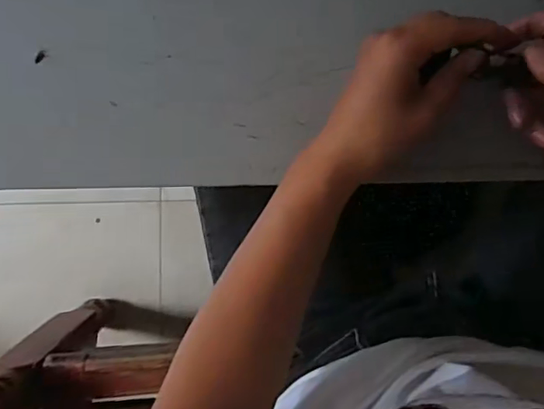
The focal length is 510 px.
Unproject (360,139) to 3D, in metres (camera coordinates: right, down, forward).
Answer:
(0.052, -0.038, 0.289)

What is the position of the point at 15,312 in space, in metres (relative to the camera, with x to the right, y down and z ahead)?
(-0.501, 0.200, 1.141)

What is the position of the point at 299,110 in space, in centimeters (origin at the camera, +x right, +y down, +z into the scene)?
(2.2, -7.0, 36.4)

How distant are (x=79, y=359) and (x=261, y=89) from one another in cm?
46.3

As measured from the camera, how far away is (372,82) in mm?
282

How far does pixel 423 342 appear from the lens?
15.92 inches

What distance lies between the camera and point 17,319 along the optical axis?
1143mm

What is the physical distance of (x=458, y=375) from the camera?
1.091 feet

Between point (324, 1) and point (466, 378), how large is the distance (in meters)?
0.268

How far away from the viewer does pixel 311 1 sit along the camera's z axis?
1.139 feet

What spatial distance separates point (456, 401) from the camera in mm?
280

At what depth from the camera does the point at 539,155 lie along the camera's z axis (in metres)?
0.339

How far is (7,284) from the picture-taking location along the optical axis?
3.696 feet

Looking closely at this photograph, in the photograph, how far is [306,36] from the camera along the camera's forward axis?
0.352 m

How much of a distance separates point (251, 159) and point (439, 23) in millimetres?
160
